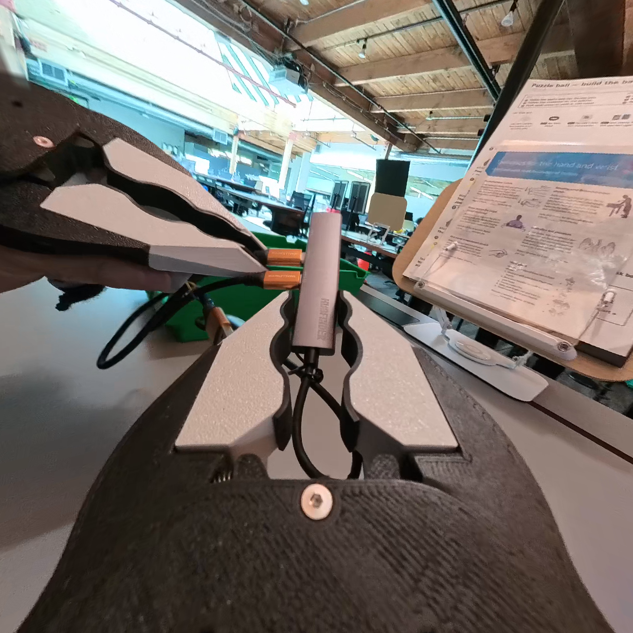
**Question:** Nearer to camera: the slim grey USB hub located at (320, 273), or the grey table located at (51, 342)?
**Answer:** The slim grey USB hub

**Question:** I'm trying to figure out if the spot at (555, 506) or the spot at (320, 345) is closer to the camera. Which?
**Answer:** The spot at (320, 345)

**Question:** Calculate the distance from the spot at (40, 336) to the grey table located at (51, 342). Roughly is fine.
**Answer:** 14 millimeters

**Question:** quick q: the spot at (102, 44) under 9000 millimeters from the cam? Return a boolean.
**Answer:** True

